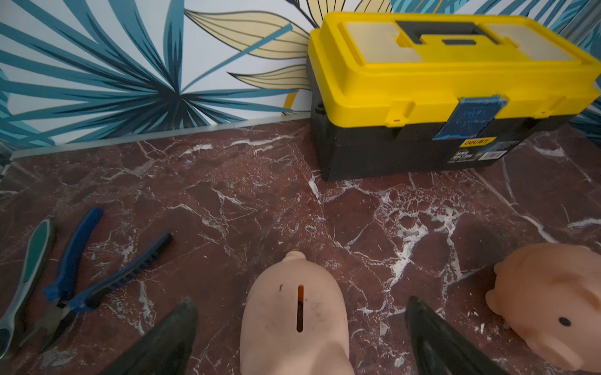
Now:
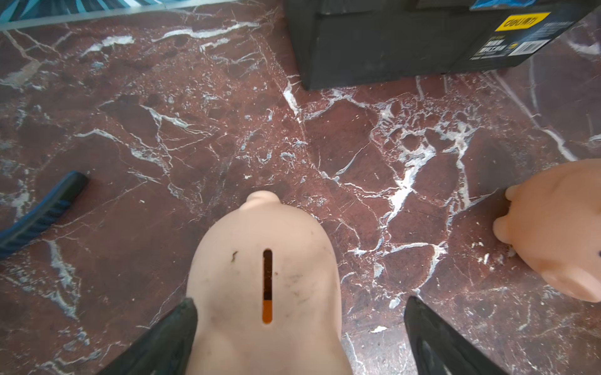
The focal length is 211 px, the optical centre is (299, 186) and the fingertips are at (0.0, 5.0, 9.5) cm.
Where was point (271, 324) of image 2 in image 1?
[302, 332]
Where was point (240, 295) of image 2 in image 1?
[283, 312]
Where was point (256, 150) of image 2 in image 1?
[287, 222]
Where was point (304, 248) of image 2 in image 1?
[323, 287]
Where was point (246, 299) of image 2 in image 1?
[287, 314]
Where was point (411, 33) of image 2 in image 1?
[396, 150]
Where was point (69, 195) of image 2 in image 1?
[160, 248]
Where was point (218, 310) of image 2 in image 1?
[270, 320]
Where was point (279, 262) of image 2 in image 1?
[308, 293]
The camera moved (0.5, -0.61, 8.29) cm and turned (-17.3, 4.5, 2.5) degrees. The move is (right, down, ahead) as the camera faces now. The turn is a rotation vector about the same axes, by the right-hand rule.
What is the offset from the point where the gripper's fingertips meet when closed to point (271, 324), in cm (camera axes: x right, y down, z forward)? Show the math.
In image 1: (302, 332)
Lens distortion: small
Corrected for the turn = (302, 332) rotated by (17.3, -4.5, -2.5) degrees = (290, 252)
Shift in y = 252 - 324 = -72 px
Pixels from centre = 252 - 186 = 66 px
Depth = (focal length * move down - pixels from centre * move ahead) / shift = (211 * (-0.61) - 66 * 8.29) / (-72) = (-128.71 - 547.14) / (-72) = -675.85 / (-72) = 9.4 cm
Right of the camera ~ -1.2 cm
Down from the camera ~ 5.8 cm
Offset = (right, down, depth) - fingertips = (-1.2, 5.8, 9.4) - (0.0, 5.0, 9.5) = (-1.2, 0.8, -0.1) cm
Between the fingers? yes
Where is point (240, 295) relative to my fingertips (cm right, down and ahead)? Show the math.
In image 1: (283, 312)
Lens distortion: small, but non-square pixels can throw off triangulation
Depth by eye ~ 10.3 cm
Right of the camera ~ -2.9 cm
Down from the camera ~ 5.0 cm
Offset = (right, down, depth) - fingertips = (-2.9, 5.0, 10.3) - (0.0, 5.0, 9.5) = (-2.9, 0.0, 0.8) cm
Between the fingers? maybe
